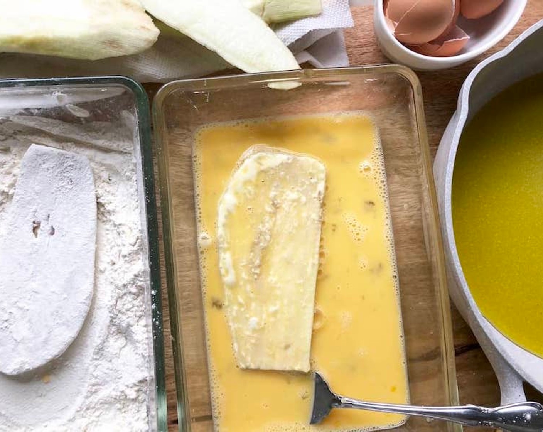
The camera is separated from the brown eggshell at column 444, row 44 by 0.655 metres.
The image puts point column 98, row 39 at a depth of 0.627 metres.
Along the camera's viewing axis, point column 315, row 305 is 0.662 metres out.
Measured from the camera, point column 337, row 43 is 0.686 metres away.
